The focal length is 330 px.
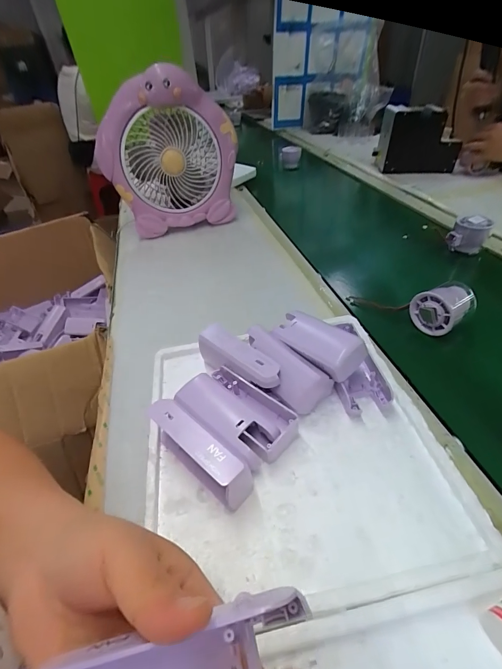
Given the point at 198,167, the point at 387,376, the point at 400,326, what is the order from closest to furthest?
1. the point at 387,376
2. the point at 400,326
3. the point at 198,167

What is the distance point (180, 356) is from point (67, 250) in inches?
26.66

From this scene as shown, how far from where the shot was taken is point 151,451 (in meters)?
0.30

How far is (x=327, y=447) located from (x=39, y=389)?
39.8 centimetres

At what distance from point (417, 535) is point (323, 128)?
1.49m

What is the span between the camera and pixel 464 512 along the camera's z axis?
0.25m

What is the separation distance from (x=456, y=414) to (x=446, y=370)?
0.06 m

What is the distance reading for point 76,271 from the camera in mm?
914

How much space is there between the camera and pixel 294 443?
30.4 centimetres

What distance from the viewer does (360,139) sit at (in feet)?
4.11

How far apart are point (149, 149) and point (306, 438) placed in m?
0.57

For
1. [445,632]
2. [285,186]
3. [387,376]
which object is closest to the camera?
[445,632]

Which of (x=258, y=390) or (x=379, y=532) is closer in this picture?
(x=379, y=532)

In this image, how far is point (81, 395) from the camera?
19.19 inches

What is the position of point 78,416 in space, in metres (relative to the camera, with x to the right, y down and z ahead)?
(-0.257, 0.123, 0.495)

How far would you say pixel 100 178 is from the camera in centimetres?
213.2

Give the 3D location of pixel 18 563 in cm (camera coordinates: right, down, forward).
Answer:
(-12.2, 12.1, 17.4)

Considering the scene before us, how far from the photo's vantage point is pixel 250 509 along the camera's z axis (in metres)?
0.27

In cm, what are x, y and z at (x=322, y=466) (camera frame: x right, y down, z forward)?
(6.2, 11.5, 28.8)

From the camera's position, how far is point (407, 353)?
46.2 centimetres

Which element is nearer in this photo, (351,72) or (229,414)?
(229,414)

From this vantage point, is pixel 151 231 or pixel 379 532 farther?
pixel 151 231

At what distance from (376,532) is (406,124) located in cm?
93.1
